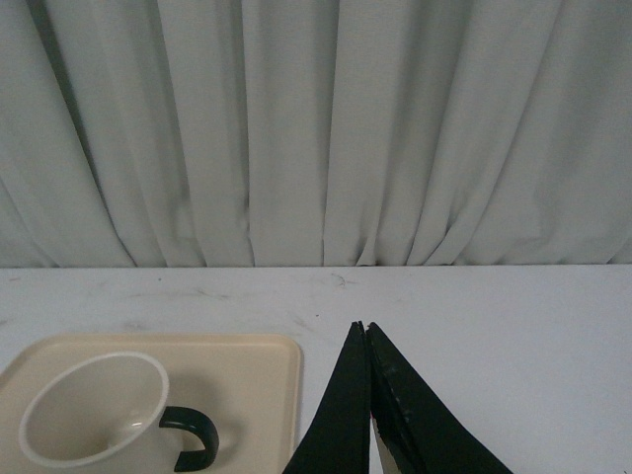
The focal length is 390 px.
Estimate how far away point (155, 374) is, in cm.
30.9
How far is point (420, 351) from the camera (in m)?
0.438
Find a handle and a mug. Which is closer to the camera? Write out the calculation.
Handle: pixel (190, 420), depth ~ 28.0 cm
Mug: pixel (100, 419), depth ~ 33.7 cm
Comparison: 28.0 < 33.7
Closer: handle
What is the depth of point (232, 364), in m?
0.422
